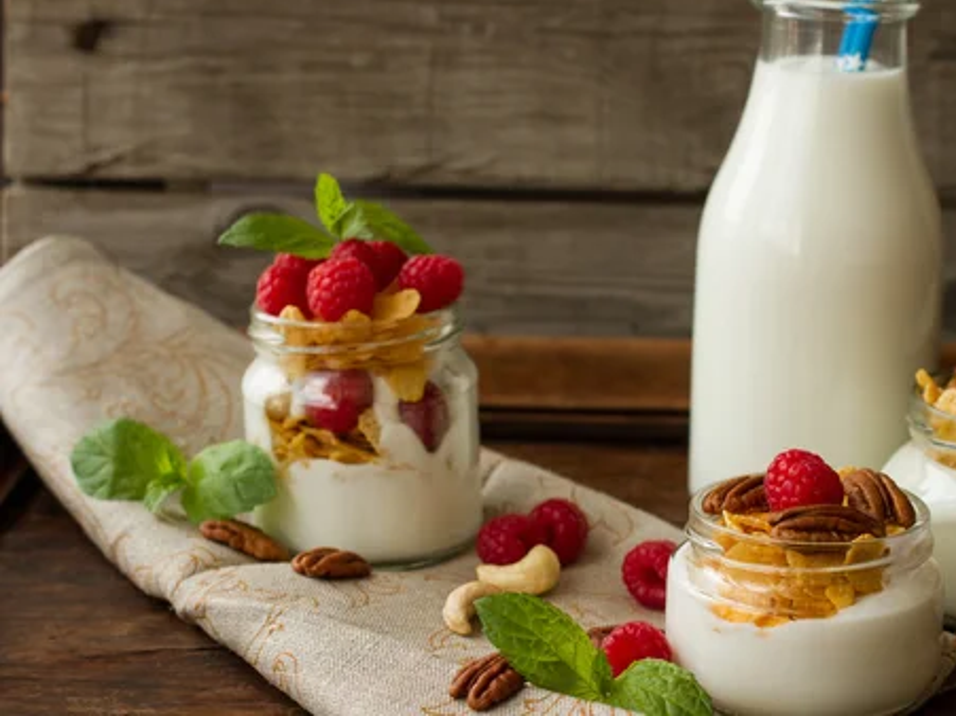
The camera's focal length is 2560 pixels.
which nearer the mint leaf sprig seen at (331,229) vs the pecan half seen at (823,524) = the pecan half
the glass jar with raspberry seen at (367,428) - width = 66 mm
object length the glass jar with raspberry seen at (367,428) = 94 mm
the glass milk bottle seen at (817,242) z distance from camera = 812 mm
the mint leaf sprig seen at (331,229) longest dimension = 61 mm
